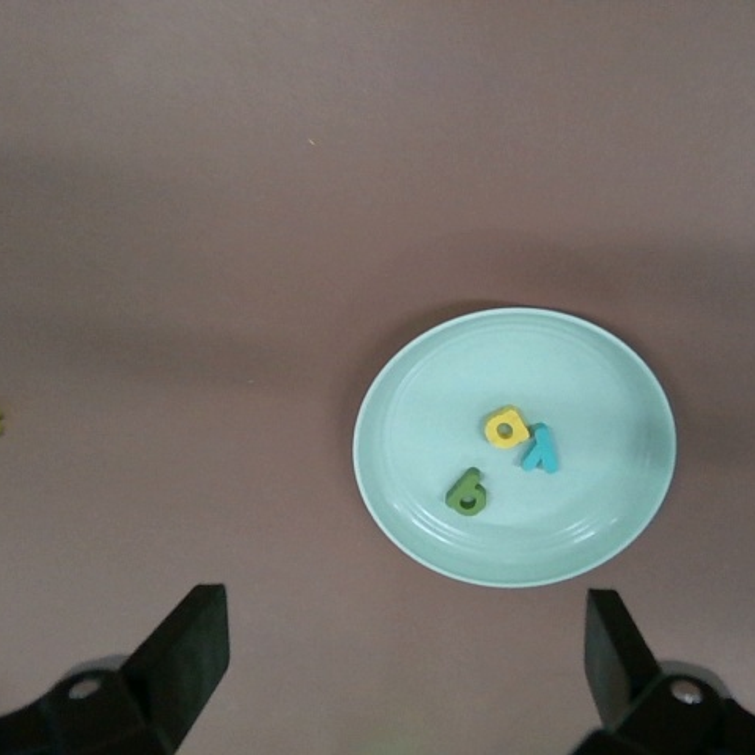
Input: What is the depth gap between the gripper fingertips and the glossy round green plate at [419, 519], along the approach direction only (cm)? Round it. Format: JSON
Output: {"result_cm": 24}
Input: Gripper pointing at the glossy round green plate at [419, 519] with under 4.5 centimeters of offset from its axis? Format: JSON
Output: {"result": false}
